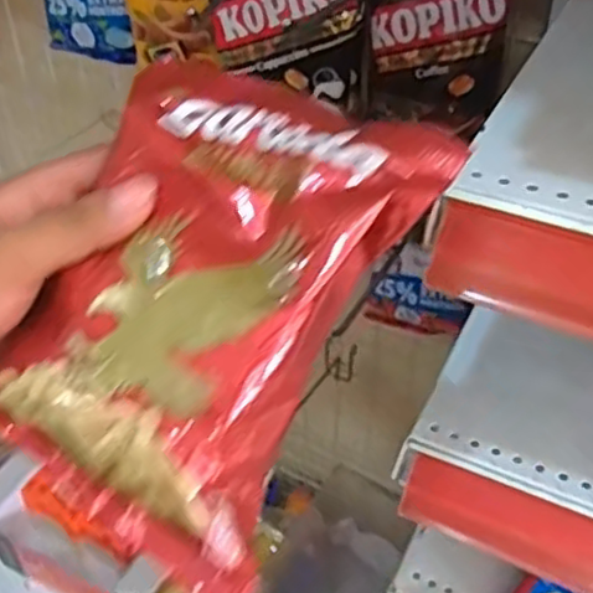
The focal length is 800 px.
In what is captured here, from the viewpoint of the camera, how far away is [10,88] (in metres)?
1.036

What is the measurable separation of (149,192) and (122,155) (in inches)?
0.87

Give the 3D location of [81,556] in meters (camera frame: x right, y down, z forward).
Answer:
(-0.328, 0.395, 1.218)

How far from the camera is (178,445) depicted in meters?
0.279

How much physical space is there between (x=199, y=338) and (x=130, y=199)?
0.246ft

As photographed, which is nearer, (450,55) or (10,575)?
(450,55)

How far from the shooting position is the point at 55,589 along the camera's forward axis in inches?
47.83

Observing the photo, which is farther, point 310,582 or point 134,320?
point 310,582

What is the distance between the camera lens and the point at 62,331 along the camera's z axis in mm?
309

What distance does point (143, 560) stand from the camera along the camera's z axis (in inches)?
45.52

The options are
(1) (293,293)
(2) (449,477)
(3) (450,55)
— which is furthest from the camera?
(3) (450,55)

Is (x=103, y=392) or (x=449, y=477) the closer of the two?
(x=103, y=392)

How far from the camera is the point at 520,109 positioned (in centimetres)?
40.5

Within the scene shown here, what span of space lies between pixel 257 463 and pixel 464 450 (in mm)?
204

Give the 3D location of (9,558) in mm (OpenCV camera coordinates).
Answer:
(-446, 407, 1238)

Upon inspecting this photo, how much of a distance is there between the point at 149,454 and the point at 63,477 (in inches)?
41.56

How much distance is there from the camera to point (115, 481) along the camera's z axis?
29.3 centimetres

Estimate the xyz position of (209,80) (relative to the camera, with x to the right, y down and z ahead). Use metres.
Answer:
(-0.039, -0.097, 0.354)

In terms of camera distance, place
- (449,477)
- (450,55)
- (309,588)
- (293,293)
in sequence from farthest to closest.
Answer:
(309,588)
(450,55)
(449,477)
(293,293)

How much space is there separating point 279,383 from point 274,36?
471 millimetres

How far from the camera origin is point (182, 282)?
0.300 metres

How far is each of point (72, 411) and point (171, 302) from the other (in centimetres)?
5.6

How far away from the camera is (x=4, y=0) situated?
3.145 ft
